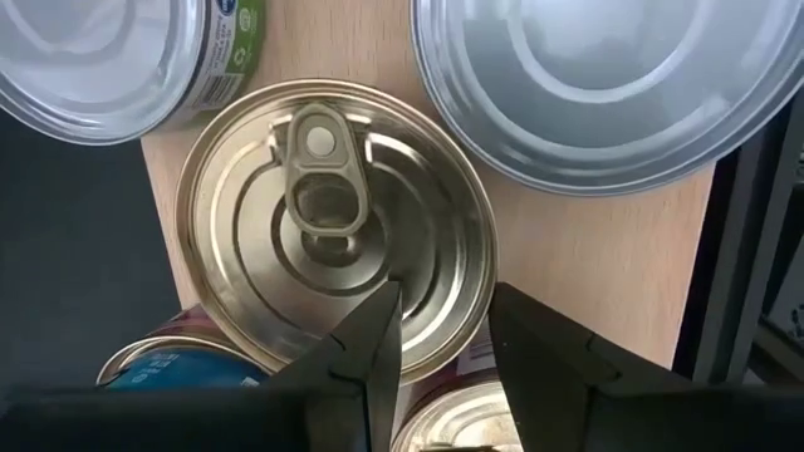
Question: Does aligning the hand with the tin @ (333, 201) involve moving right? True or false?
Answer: false

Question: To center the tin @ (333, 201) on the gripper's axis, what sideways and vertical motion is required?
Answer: 0.030 m left, 0.023 m up

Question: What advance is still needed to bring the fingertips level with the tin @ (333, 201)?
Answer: about 0.010 m

